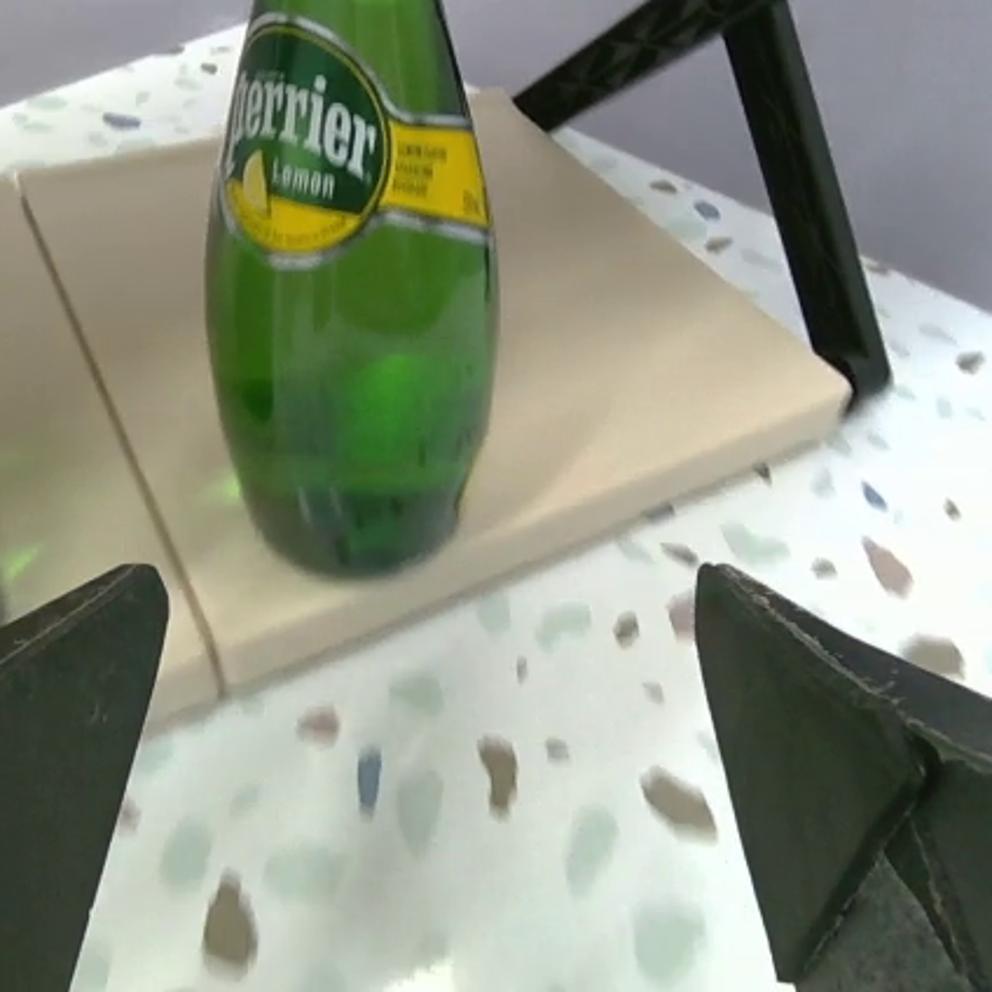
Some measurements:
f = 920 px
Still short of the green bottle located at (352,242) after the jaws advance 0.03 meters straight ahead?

yes

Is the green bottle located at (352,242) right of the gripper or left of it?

It's left for the green bottle located at (352,242).

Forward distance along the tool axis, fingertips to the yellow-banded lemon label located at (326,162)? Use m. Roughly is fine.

0.07 meters ahead.

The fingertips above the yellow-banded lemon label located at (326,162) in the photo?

No.

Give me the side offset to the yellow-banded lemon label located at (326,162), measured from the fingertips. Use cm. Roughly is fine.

Around 2 centimeters left.

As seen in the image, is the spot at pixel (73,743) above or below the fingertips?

In the image, the spot at pixel (73,743) is below the fingertips.

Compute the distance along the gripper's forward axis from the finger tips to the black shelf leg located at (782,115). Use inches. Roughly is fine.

Around 9 inches to go.

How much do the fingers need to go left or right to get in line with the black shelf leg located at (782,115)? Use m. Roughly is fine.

Something like 0.12 meters right.

